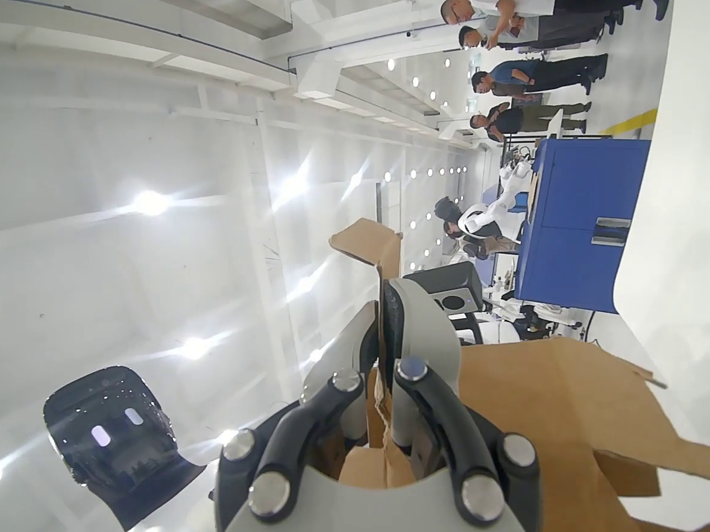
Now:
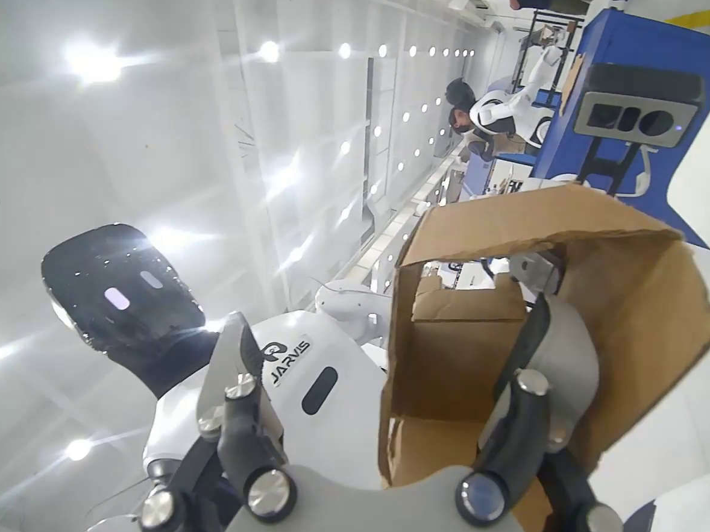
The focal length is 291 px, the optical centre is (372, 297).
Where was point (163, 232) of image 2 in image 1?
[191, 342]
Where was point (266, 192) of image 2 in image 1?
[288, 299]
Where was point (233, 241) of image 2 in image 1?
[256, 344]
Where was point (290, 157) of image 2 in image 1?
[311, 267]
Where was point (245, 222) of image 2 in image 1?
[267, 326]
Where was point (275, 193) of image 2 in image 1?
[296, 300]
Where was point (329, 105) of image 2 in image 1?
[343, 222]
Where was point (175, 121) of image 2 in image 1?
[210, 245]
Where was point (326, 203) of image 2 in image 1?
[344, 304]
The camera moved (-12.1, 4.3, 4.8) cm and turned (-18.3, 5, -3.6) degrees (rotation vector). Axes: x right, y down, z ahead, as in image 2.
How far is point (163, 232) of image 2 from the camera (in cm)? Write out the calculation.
Same point in image 1: (191, 342)
Lens distortion: too large to triangulate
Depth ≈ 326.9 cm
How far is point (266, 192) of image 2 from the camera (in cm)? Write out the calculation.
Same point in image 1: (288, 299)
Lens distortion: small
Corrected for the turn = (288, 299) rotated by (18.3, -5, 3.6) degrees = (257, 195)
Disparity in x = 257 - 266 = -9 px, too small to triangulate
Depth ≈ 416.1 cm
